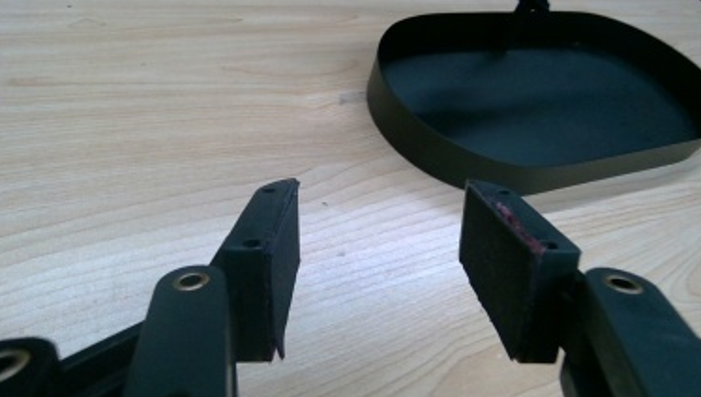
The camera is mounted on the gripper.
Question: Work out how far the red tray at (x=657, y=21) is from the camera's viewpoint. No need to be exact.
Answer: This photo doesn't show any red tray.

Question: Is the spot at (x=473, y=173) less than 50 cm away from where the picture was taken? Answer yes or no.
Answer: Yes.

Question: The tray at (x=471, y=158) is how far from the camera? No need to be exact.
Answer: 22 cm.

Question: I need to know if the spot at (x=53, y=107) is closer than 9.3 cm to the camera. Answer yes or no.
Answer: No.

